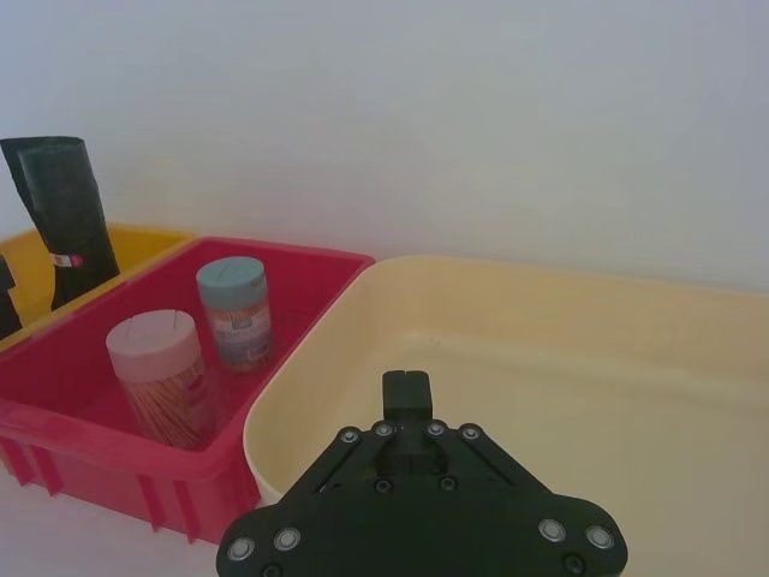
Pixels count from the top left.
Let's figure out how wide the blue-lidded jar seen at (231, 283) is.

4 cm

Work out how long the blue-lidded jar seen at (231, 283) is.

9 cm

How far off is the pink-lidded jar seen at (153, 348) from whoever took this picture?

26 cm

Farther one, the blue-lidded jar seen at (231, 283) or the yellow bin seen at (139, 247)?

the yellow bin

